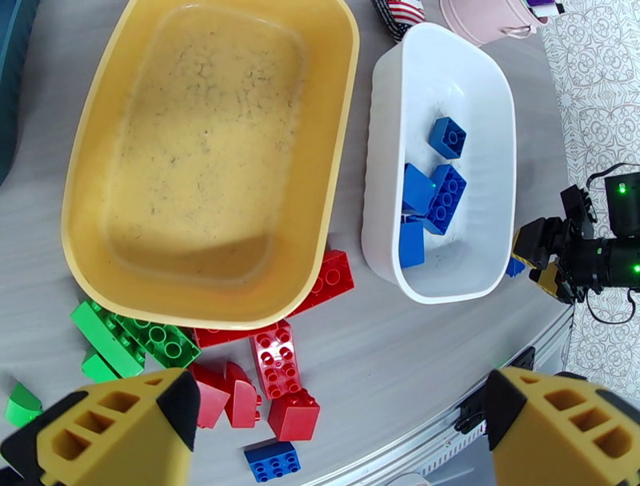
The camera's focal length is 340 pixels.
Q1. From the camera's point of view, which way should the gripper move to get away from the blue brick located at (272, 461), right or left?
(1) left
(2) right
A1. 2

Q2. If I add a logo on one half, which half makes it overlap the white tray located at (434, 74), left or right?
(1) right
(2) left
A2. 1

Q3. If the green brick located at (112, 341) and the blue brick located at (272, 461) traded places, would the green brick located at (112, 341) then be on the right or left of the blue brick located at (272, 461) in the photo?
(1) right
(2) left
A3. 1

